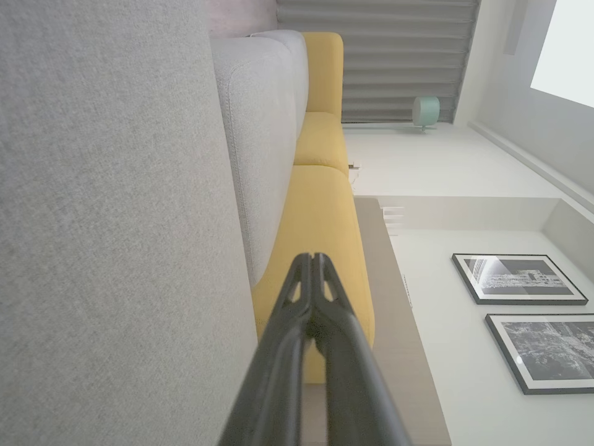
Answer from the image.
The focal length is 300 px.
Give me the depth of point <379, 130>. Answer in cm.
344.1 cm.
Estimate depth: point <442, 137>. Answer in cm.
322.7 cm.
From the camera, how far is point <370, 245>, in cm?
161.3 cm.
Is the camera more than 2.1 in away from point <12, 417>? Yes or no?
Yes.
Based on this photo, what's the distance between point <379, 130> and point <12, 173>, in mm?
3630 mm.
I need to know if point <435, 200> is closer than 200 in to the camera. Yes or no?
Yes.
